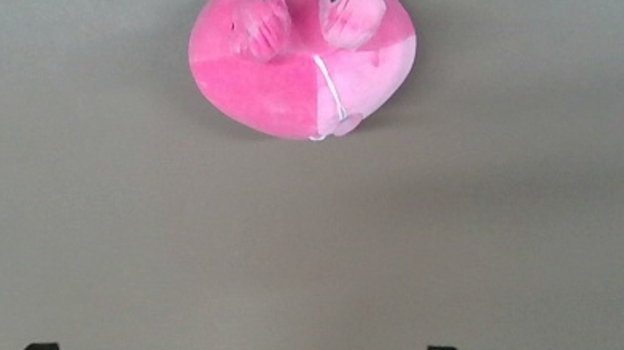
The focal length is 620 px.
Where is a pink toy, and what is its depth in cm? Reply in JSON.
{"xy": [300, 48], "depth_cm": 45.6}
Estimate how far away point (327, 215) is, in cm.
63.4
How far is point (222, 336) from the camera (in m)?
0.66
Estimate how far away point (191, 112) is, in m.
0.62
